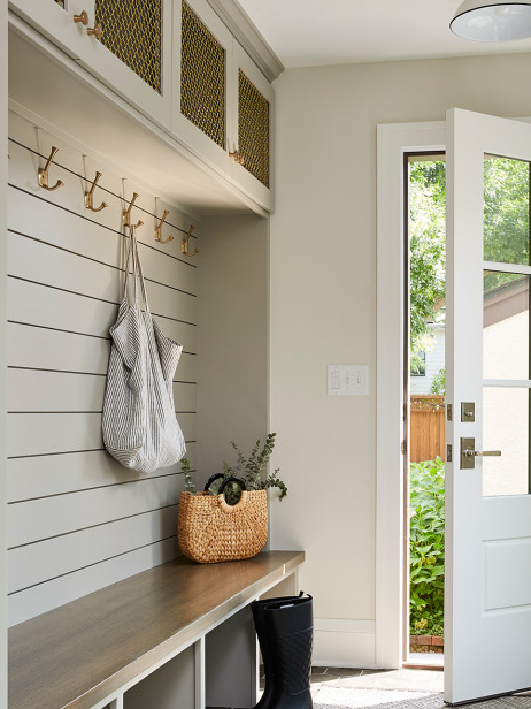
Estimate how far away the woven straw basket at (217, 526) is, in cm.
335.5
